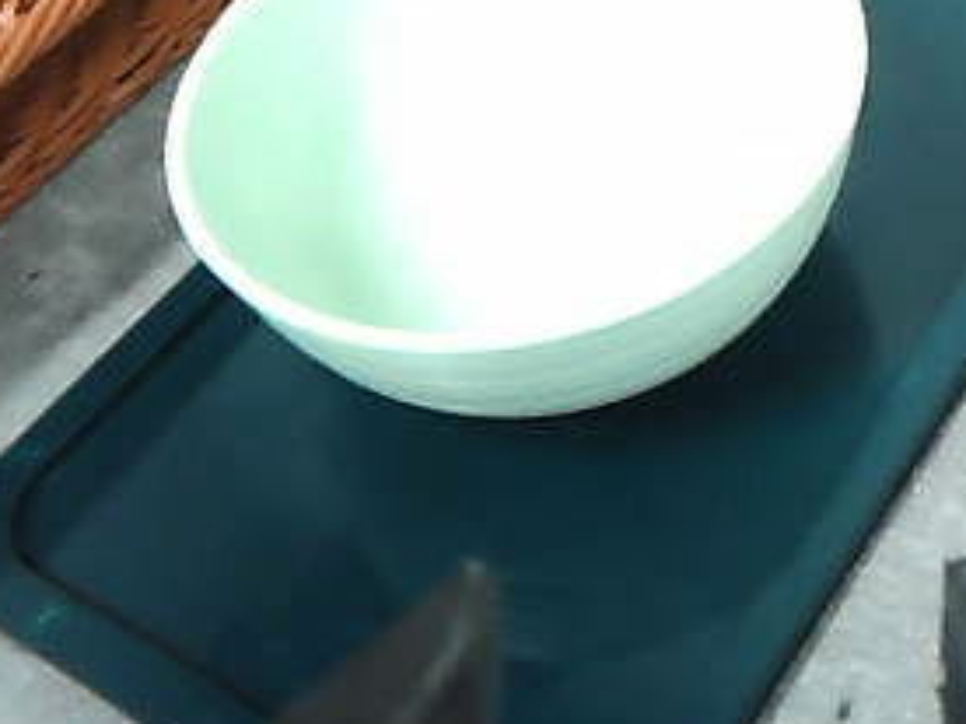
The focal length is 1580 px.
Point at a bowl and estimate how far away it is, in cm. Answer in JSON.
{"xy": [509, 145], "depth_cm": 35.5}
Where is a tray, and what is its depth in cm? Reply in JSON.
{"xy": [218, 512], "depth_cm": 31.8}
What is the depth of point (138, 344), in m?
0.34
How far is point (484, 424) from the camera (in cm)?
32.4
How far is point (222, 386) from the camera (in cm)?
33.8
